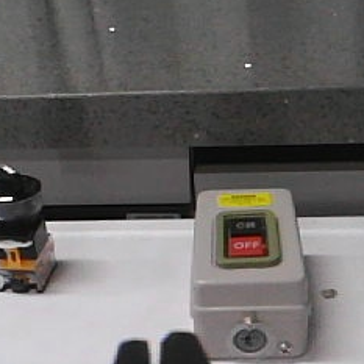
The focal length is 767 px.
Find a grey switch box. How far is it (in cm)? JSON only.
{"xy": [249, 275], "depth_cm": 37.7}
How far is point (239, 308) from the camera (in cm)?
37.8
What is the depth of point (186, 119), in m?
0.495
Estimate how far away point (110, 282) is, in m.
0.471
